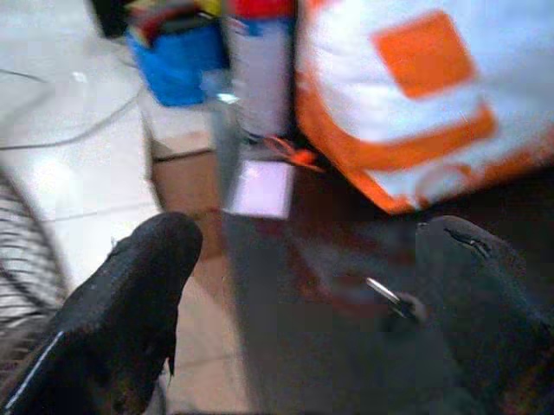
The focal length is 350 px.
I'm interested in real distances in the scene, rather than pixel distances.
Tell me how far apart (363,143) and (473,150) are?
9.9 cm

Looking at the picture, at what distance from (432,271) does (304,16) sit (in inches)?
11.48

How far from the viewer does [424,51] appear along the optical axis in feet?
0.819

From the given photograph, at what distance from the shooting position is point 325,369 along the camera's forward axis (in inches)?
10.73

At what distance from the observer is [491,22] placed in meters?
0.237

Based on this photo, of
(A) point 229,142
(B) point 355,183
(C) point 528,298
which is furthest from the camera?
(A) point 229,142

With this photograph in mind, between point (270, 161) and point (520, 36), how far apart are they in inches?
10.12

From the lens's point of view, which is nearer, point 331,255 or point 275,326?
point 275,326

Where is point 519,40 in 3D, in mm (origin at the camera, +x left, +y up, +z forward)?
(-173, 122, 248)

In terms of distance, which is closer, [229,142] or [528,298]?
[528,298]

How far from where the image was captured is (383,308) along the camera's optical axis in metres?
0.301

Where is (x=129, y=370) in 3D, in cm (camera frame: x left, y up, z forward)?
(2.8, -3.0, 6.6)

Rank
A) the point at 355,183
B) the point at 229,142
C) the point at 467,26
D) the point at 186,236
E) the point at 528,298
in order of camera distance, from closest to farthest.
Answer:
the point at 528,298, the point at 186,236, the point at 467,26, the point at 355,183, the point at 229,142

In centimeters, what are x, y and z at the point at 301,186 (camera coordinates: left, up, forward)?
(-2.6, 2.6, 39.3)

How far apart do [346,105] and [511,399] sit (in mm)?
269

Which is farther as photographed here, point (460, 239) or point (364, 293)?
point (364, 293)

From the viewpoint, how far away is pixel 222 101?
1.694 ft

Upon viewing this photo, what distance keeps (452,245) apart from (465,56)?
0.227m

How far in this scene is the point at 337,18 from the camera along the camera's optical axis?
0.265m

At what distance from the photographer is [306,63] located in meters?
0.332

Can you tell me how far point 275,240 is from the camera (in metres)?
0.350

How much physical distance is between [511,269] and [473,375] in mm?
23

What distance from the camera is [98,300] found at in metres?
0.061
